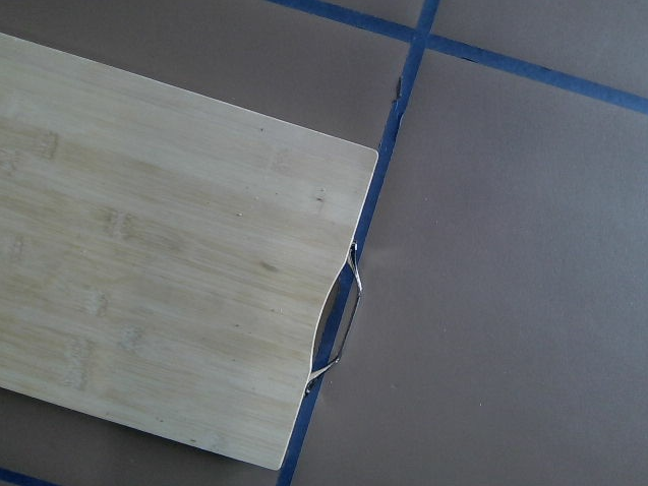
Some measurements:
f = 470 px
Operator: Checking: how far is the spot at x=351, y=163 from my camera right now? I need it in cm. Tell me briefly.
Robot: Close to 33.0 cm.
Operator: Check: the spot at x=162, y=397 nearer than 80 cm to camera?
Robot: yes
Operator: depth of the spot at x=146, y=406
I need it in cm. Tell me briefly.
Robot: Looks like 34.2 cm.
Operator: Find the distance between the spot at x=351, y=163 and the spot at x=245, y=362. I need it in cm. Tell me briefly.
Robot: My estimate is 16.1 cm.
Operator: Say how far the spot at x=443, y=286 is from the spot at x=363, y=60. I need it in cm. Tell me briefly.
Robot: Best guess: 17.2 cm.
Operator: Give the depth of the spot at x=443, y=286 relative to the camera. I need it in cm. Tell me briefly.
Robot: The camera is 34.5 cm from the spot at x=443, y=286.
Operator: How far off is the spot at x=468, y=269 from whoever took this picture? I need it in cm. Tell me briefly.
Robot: Maybe 34.3 cm.
